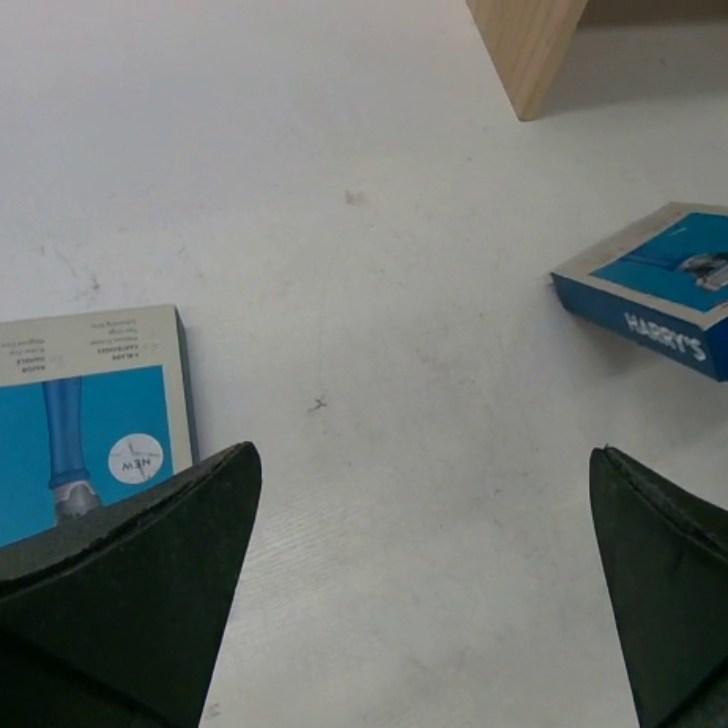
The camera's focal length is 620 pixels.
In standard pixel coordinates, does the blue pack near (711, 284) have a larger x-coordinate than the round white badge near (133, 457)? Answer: Yes.
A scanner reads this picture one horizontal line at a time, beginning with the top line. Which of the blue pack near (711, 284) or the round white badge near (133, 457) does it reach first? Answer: The blue pack.
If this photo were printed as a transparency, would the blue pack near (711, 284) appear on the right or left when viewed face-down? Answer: Left.
